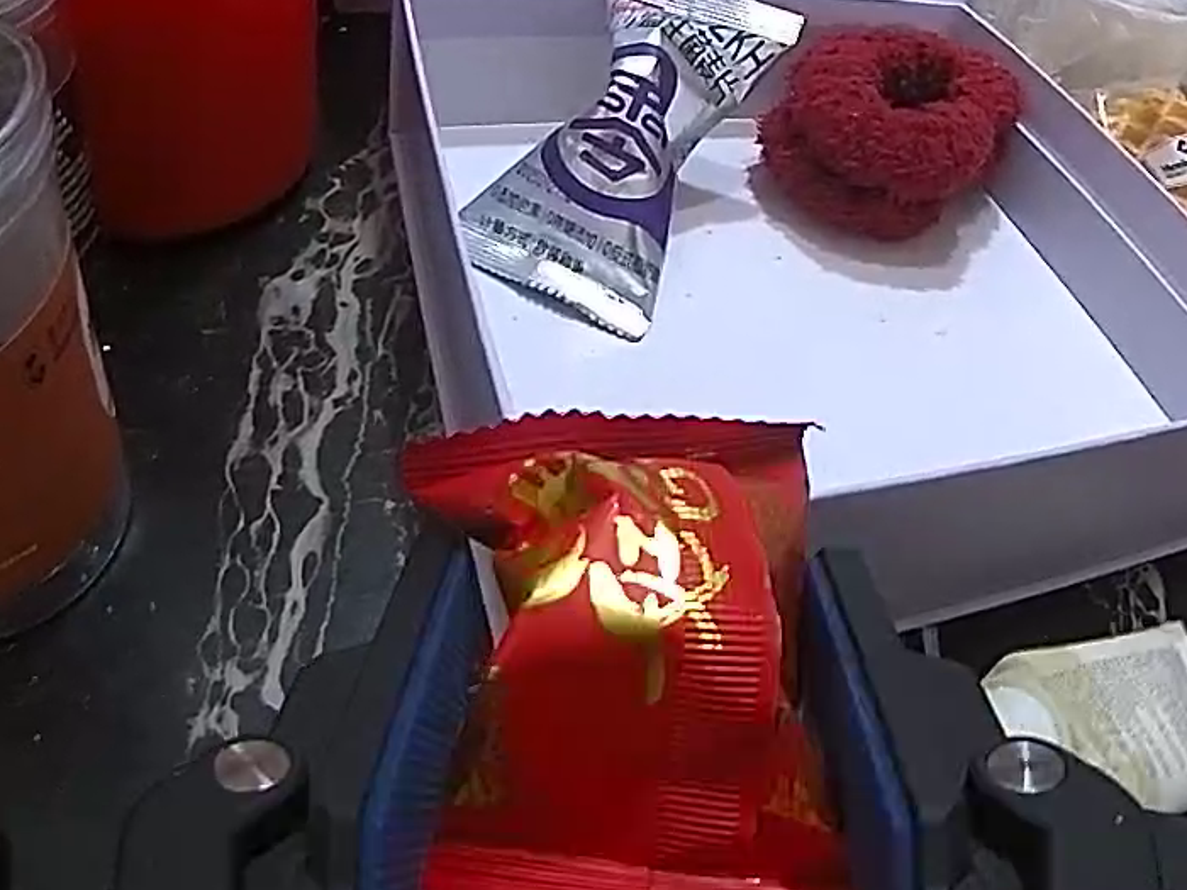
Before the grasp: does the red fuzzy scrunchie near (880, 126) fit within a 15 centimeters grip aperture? Yes
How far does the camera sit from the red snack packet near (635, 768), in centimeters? 9.4
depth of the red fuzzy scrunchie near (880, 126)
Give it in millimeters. 317
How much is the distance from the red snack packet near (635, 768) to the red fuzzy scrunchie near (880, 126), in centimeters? 25.8
